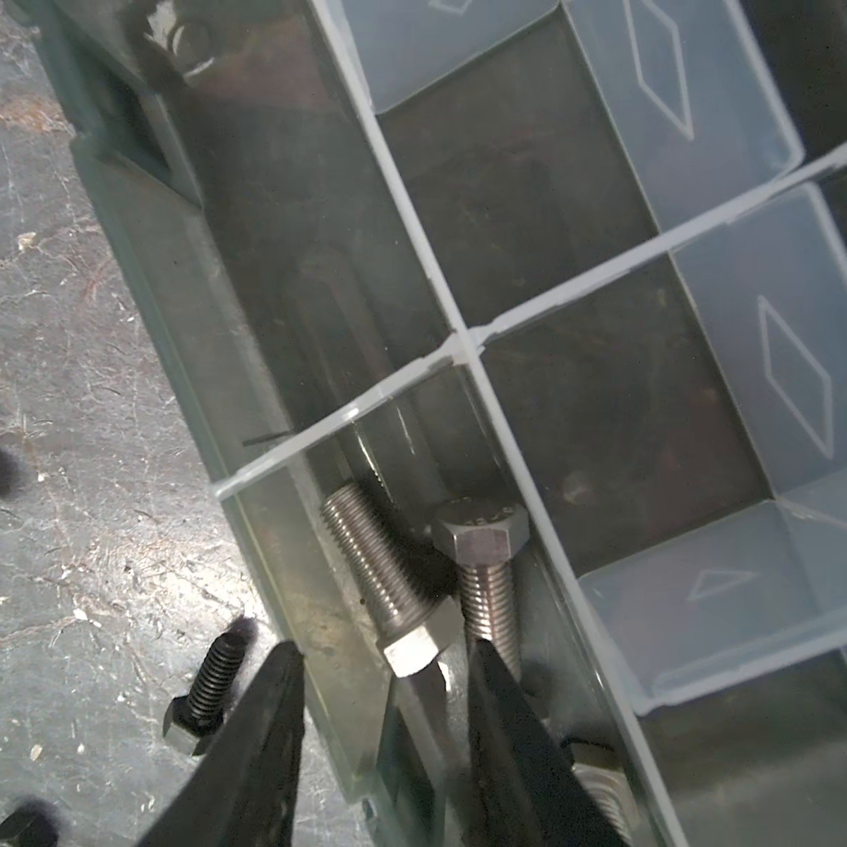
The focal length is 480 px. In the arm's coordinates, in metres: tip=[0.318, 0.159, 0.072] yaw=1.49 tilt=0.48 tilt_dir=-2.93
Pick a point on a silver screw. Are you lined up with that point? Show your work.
Silver screw: pixel (478, 533)
Where the gripper would land: (400, 598)
Gap right in the image ≈ 0.021 m
Gap up in the image ≈ 0.019 m
Image right, in the arm's axes = (cos(yaw), sin(yaw)) = (cos(1.49), sin(1.49)) = (0.081, 0.997)
Image up, in the arm's axes = (-sin(yaw), cos(yaw)) = (-0.997, 0.081)
Move = gap right × image right + gap up × image up = 0.021 × (0.081, 0.997) + 0.019 × (-0.997, 0.081) = (-0.017, 0.022) m
New position = tip + move = (0.318, 0.159) + (-0.017, 0.022) = (0.301, 0.181) m
Distance to move = √((-0.017)² + 0.022²) = 0.028 m
Lined up (within 0.02 m)? 0.028 ≥ 0.02, so no
